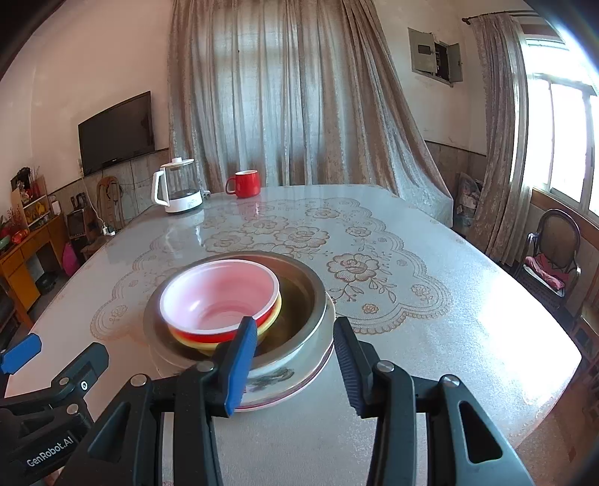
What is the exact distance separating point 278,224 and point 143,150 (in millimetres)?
1953

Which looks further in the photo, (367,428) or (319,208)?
(319,208)

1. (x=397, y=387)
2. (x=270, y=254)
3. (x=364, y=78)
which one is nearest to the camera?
(x=397, y=387)

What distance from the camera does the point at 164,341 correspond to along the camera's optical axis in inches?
6.22

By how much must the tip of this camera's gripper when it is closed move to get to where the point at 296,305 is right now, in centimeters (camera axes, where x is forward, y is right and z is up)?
(9.6, 0.1, -0.8)

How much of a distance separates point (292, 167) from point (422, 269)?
1.711m

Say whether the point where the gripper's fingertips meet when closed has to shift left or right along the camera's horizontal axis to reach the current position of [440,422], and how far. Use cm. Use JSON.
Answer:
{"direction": "right", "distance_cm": 4.5}

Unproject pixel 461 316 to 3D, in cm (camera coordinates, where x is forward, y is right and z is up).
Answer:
(25.5, 23.6, -7.8)

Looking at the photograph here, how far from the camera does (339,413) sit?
0.551 feet

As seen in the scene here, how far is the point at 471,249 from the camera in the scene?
1.361 ft

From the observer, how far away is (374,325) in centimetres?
26.1

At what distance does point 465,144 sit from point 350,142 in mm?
1619

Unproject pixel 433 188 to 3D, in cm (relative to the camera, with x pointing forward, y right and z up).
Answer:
(169.9, 122.8, 63.9)

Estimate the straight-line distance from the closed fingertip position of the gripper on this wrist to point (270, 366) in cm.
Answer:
5.2

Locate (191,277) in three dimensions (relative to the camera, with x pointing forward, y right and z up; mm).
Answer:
(234, -112, -18)

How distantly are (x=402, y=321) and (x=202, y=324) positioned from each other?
0.239m

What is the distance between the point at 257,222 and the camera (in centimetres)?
56.3

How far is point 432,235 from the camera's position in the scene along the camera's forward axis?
18.80 inches

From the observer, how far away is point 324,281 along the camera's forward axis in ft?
1.123

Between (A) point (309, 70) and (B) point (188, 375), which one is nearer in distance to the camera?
(B) point (188, 375)

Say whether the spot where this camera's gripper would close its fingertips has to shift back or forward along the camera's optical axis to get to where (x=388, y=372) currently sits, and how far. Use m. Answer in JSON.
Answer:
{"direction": "back", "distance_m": 0.060}

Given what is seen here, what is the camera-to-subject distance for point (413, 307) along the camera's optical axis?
281 millimetres

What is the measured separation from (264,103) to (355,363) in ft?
6.406

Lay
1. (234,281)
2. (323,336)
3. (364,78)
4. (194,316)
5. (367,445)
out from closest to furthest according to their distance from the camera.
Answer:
(367,445)
(323,336)
(194,316)
(234,281)
(364,78)

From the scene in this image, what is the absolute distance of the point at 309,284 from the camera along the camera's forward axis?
22.7 cm

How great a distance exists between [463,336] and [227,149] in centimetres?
195.9
